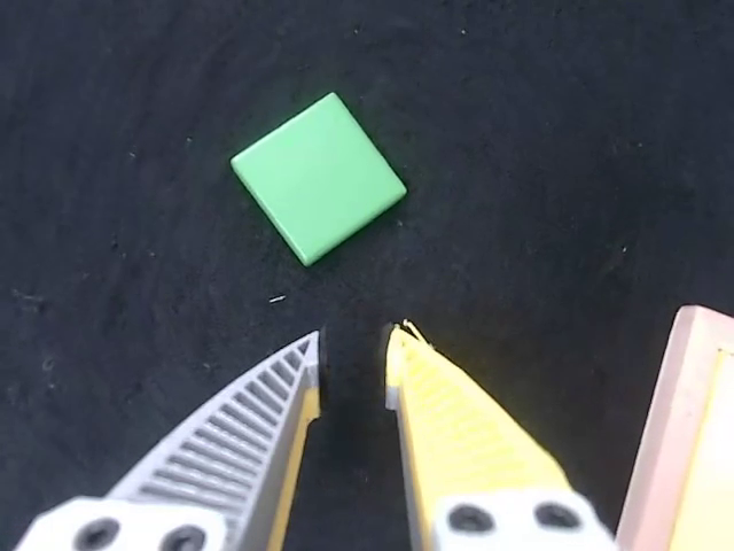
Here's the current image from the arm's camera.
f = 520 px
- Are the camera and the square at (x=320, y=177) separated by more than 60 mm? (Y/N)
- Y
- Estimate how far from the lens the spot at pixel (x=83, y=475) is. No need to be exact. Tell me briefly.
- 136 mm, roughly.
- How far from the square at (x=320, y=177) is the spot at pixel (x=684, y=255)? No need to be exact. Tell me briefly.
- Somewhere around 112 mm.
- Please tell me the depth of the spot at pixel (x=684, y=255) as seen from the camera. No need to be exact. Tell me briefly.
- Roughly 158 mm from the viewpoint.
